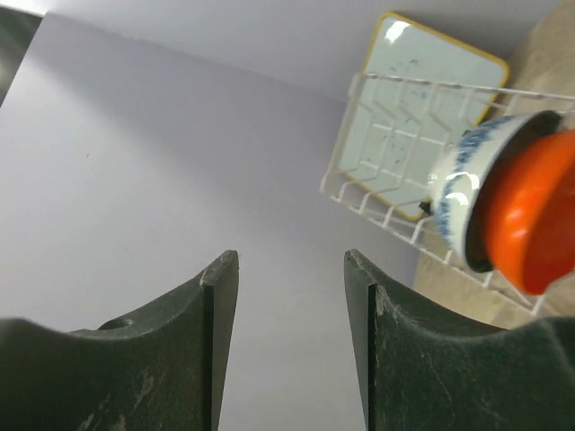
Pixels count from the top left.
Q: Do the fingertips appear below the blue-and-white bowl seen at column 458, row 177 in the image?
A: Yes.
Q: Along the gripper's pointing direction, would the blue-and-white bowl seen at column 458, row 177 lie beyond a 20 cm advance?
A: no
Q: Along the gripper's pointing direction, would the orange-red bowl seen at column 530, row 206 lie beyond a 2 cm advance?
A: yes
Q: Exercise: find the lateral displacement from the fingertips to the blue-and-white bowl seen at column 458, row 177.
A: From here, 0.106 m to the right.
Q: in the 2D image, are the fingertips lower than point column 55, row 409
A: No.
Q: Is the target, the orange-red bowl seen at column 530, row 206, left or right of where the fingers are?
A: It's right for the orange-red bowl seen at column 530, row 206.
